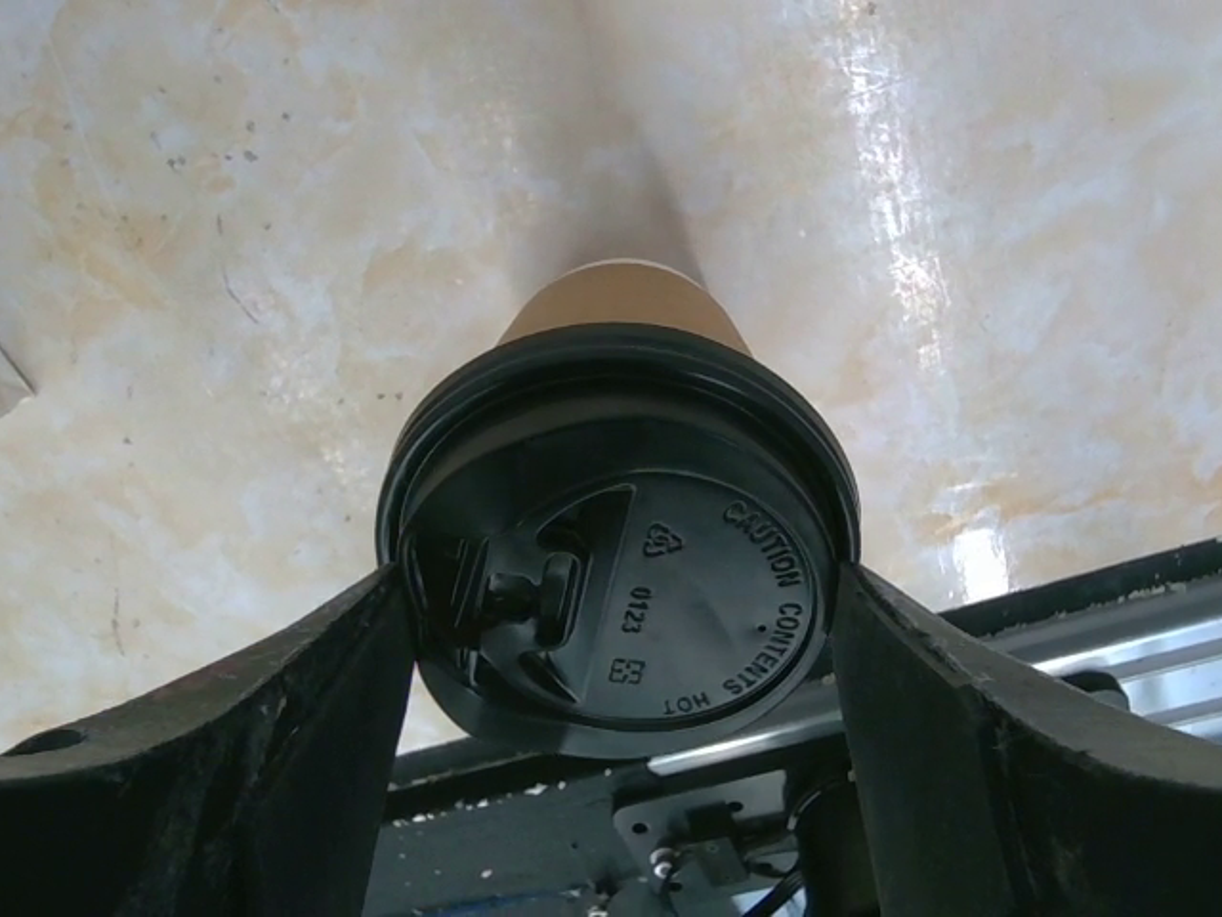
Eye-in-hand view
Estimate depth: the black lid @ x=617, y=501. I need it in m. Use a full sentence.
The z-distance from the camera to the black lid @ x=617, y=501 is 0.131 m.

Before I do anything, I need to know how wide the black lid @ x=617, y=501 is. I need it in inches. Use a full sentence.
Side to side, the width of the black lid @ x=617, y=501 is about 3.2 in.

